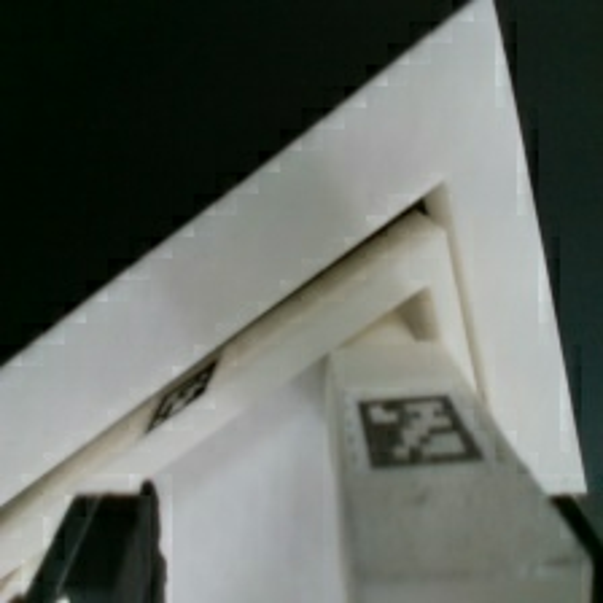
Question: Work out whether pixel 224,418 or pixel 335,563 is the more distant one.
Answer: pixel 335,563

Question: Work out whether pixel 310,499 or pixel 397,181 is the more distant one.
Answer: pixel 310,499

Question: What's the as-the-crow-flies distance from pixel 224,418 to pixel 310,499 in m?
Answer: roughly 0.042 metres

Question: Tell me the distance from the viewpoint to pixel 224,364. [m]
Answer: roughly 0.116 metres

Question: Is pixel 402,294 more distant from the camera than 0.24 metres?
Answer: no

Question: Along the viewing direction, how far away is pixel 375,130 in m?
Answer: roughly 0.105 metres

